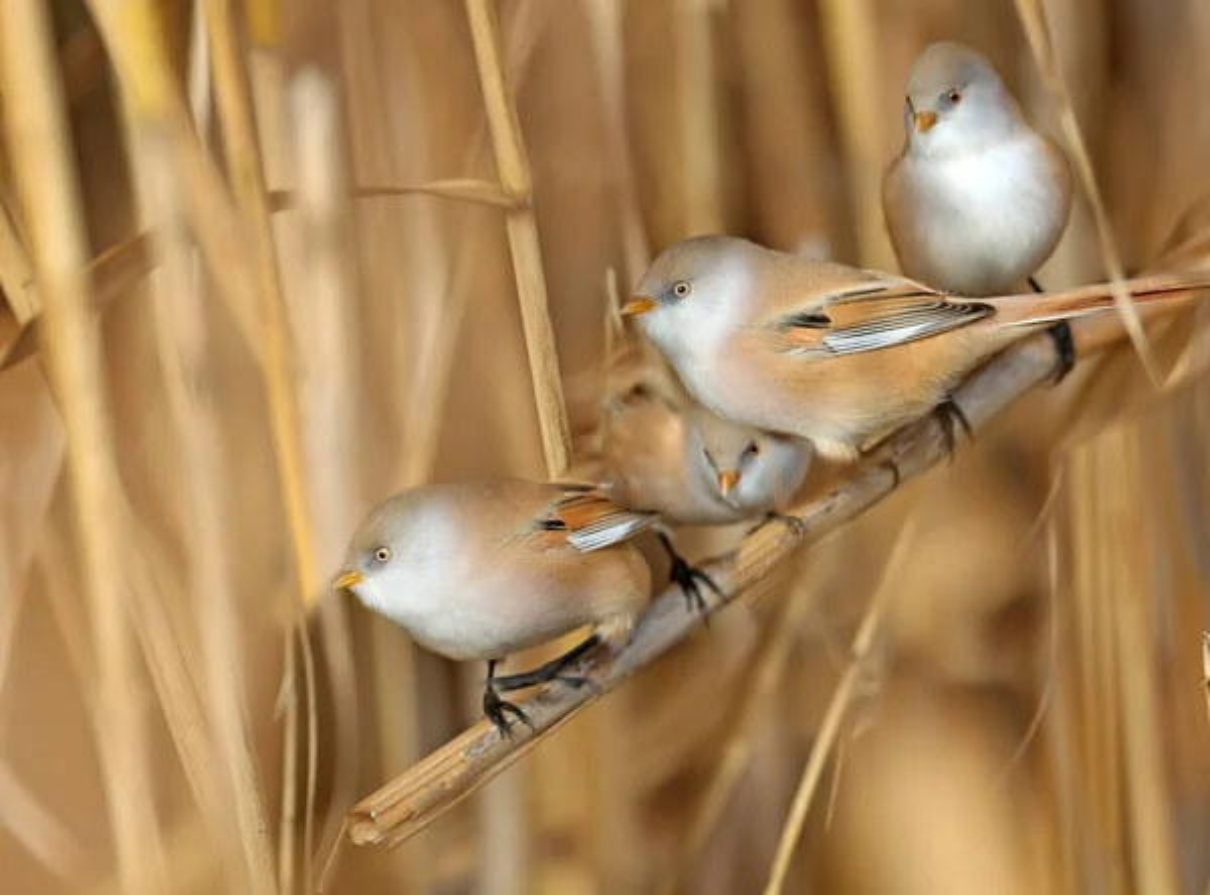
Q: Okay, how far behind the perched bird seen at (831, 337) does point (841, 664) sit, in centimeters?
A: ~8.2cm
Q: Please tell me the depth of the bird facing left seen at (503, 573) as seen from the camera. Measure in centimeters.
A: ~48.5cm
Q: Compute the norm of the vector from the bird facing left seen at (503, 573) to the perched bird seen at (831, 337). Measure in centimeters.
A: ~10.3cm
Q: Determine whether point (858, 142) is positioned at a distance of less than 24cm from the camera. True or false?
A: False
